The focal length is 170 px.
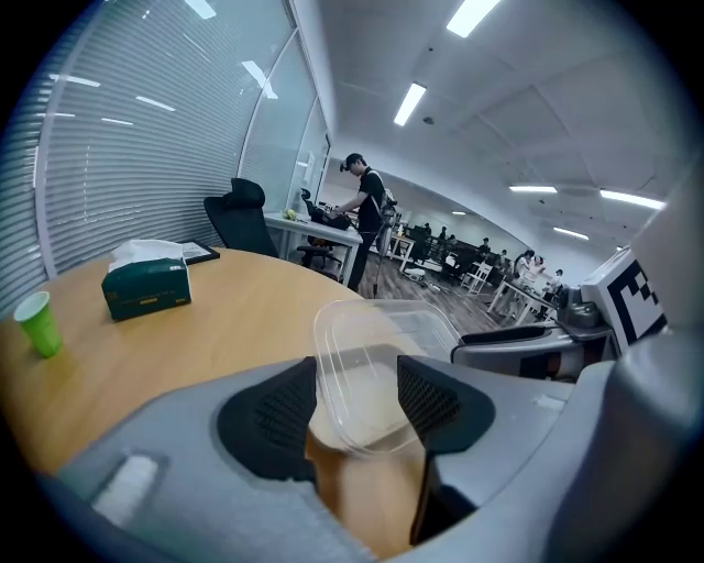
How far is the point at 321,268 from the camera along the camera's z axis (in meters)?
2.553

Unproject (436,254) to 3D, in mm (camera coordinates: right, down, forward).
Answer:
(2487, -712, 4686)

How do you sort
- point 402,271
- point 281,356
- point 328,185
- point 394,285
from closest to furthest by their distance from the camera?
point 281,356 → point 394,285 → point 402,271 → point 328,185

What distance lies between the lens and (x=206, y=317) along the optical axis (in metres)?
0.236

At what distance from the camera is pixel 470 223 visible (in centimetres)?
448.9

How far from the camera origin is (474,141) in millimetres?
2791

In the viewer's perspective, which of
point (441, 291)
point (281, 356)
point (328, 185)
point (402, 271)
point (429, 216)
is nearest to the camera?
point (281, 356)

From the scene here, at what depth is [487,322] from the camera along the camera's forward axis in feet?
7.917

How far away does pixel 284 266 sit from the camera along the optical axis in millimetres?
531

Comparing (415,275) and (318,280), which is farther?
(415,275)

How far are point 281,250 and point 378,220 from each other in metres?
1.462

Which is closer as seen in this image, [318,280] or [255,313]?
[255,313]

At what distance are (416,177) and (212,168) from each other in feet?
13.915

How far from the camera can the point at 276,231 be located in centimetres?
197.0

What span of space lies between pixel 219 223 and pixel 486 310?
425.9 centimetres

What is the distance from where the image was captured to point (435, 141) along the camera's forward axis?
3.052 meters

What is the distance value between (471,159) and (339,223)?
4.228 meters

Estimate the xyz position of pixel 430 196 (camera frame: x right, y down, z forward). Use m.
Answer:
(2.174, -2.314, 4.175)

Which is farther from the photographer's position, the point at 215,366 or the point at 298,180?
the point at 298,180

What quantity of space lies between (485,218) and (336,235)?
505.1 centimetres

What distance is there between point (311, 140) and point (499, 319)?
468.4cm

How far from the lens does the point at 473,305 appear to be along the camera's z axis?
3.002 meters

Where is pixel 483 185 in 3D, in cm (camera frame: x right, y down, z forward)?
(355.7, -255.0, 352.0)
